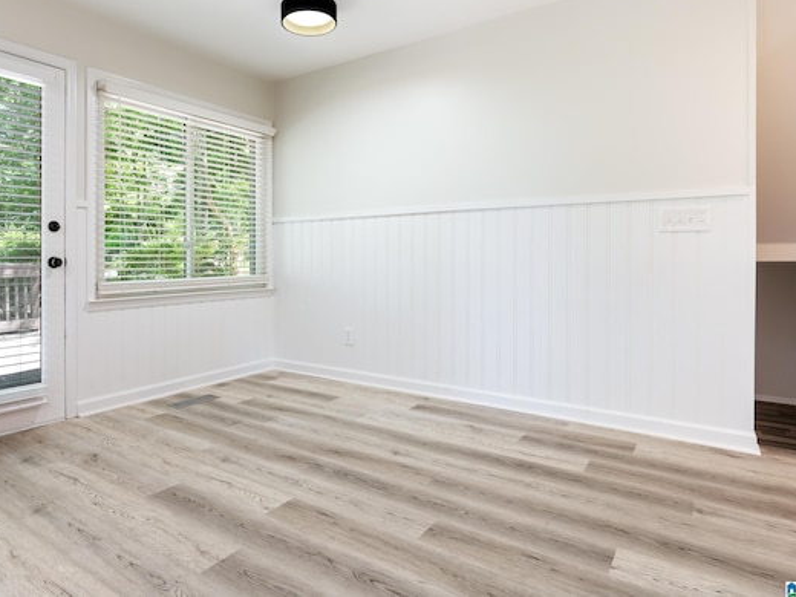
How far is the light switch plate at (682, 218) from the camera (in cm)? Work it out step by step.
Edges: (660, 220), (711, 219)
Real size ≈ 27.3 cm
Size in pixels = √((711 - 660)² + (220 - 219)²) = 51 px
Focal length ≈ 510 px
Distance = focal length · real size / size in pixels = 510 · 27.3 / 51 = 273.0 cm
